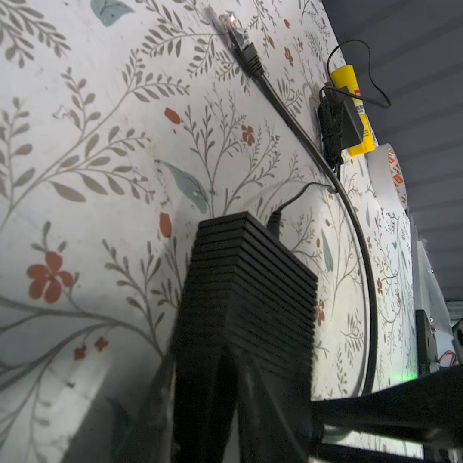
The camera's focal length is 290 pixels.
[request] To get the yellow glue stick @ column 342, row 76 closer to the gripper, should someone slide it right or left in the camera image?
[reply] left
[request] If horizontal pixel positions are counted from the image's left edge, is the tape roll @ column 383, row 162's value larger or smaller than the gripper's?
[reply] larger
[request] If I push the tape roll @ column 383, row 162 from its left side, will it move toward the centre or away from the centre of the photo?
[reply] away from the centre
